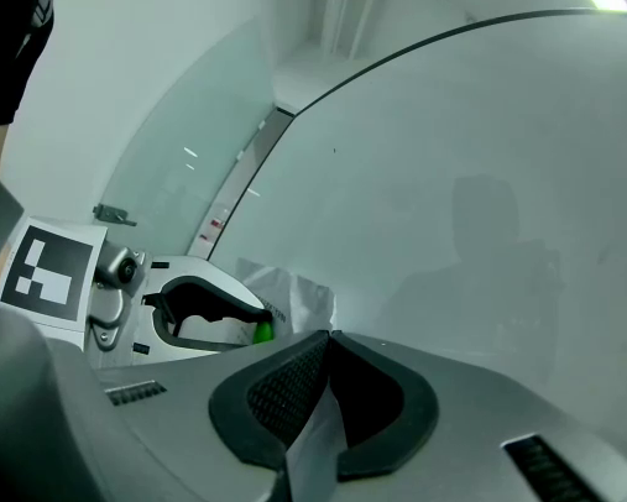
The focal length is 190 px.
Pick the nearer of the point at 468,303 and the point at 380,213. point at 468,303
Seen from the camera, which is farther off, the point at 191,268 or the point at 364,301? point at 191,268
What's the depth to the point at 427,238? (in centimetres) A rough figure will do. 9
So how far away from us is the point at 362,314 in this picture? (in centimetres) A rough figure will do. 10
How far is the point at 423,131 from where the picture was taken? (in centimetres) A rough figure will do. 12
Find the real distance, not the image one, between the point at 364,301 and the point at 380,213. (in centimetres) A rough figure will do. 6
